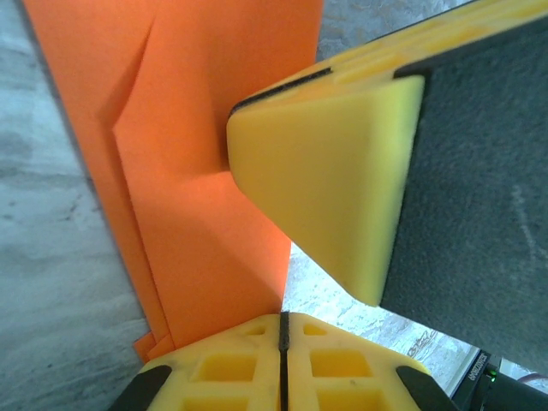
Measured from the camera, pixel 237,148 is 2.5 inches away.
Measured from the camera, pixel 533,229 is 1.5 inches away.
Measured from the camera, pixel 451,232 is 1.7 inches away.
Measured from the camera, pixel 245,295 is 3.2 inches away.
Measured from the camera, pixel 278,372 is 2.4 inches away.
